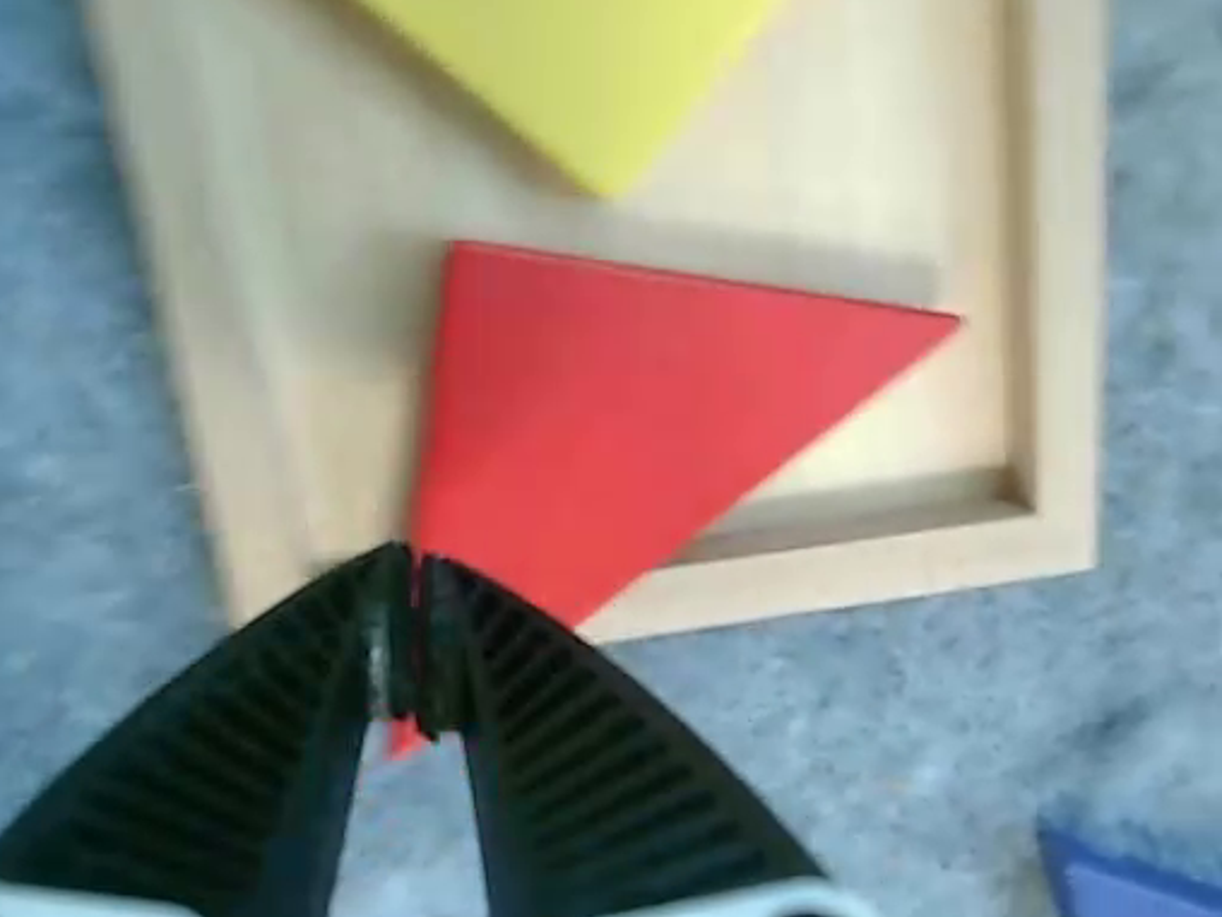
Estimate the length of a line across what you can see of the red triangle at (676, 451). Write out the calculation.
Physical span ≈ 4.0 cm
Edges: (660, 564), (703, 276)
Span in the image = √((703 − 660)² + (564 − 276)²) = 291 px
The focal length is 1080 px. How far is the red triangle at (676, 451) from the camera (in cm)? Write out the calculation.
Distance from the camera = focal length × physical span ÷ span in the image = 1080 × 4.0 ÷ 291 = 14.8 cm
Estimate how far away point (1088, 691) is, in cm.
16.8
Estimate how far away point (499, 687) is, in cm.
10.3
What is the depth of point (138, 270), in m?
0.141
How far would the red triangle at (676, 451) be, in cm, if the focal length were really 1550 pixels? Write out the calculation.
Distance from the camera = focal length × physical span ÷ span in the image = 1550 × 4.0 ÷ 291 = 21.3 cm
